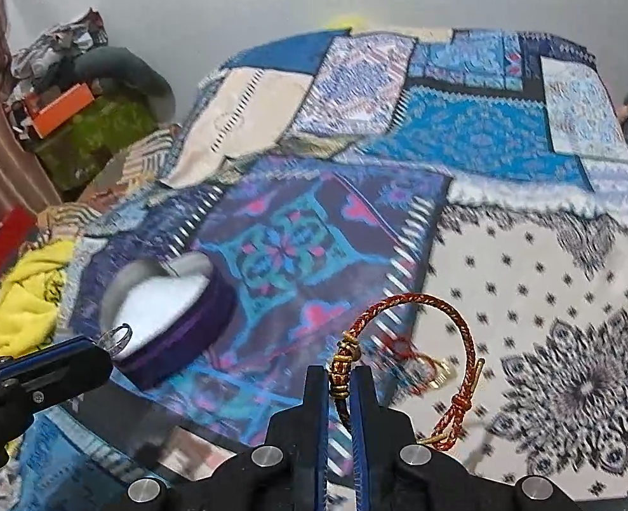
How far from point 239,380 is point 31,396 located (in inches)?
5.11

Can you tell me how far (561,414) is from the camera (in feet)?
0.488

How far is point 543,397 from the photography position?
164mm

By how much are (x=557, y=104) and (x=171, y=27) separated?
60.39 inches

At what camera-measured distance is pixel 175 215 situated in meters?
0.360

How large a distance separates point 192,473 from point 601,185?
431 mm

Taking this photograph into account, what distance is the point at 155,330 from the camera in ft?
0.739

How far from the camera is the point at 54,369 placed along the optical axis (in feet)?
0.421

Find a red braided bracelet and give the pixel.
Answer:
[461, 345]

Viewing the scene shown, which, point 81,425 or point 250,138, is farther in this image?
point 250,138

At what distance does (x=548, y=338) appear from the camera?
0.624 ft

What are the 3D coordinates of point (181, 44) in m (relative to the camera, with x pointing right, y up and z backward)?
(-0.576, 0.913, -1.450)

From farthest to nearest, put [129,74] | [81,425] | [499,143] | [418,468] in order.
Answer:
[129,74] > [499,143] > [81,425] > [418,468]

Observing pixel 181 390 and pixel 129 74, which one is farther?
pixel 129 74

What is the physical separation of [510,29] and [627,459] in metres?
1.411

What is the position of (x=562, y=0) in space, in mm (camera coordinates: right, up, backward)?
(815, 881, -912)

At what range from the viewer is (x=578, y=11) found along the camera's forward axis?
0.915 meters

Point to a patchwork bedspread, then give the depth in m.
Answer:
(566,256), 0.212 m

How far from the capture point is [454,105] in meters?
0.528
